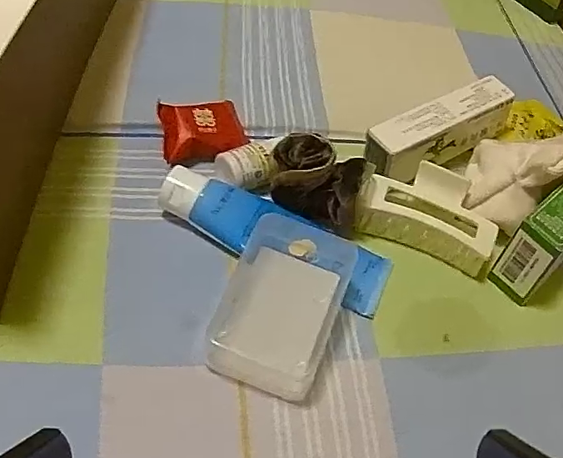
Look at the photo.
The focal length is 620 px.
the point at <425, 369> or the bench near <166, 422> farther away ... the point at <425, 369>
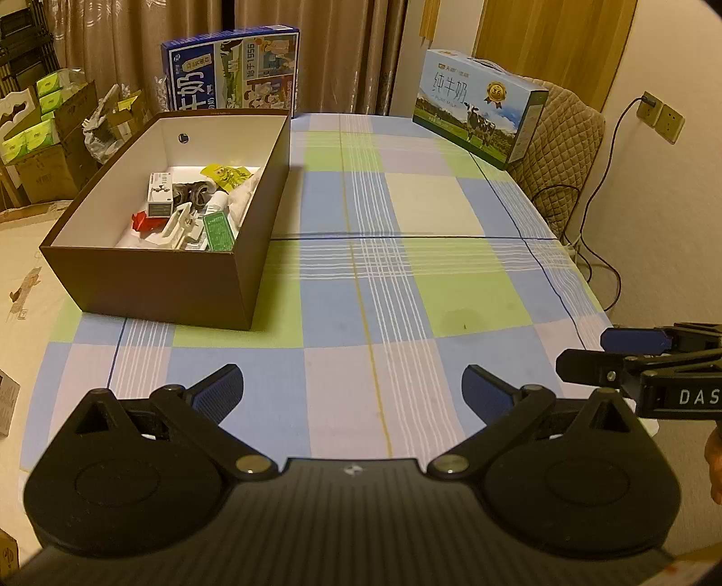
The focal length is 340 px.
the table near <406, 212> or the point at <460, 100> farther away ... the point at <460, 100>
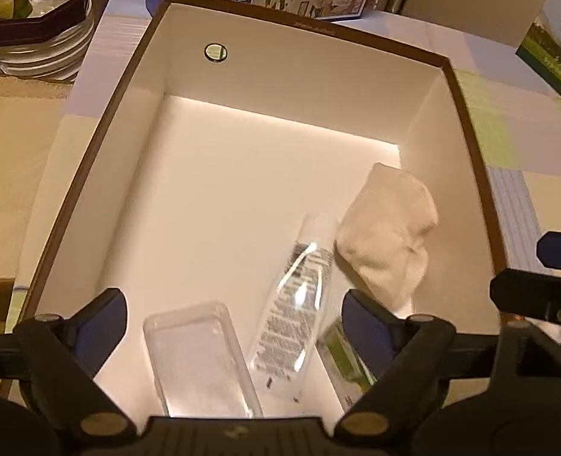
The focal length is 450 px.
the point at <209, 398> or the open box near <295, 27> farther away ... the open box near <295, 27>
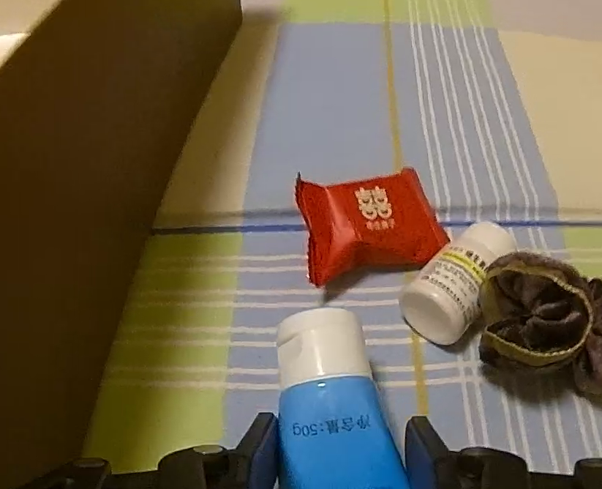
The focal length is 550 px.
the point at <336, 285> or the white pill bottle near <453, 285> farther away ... the point at <336, 285>
